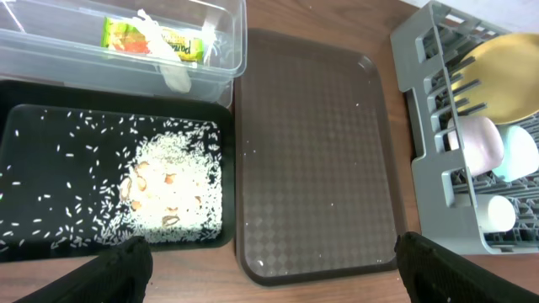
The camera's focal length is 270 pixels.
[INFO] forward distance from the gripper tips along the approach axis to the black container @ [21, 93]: 23.3 centimeters.
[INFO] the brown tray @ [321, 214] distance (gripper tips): 34.4 centimeters.
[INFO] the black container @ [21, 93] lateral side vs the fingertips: Left.
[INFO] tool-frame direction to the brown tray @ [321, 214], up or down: Down.
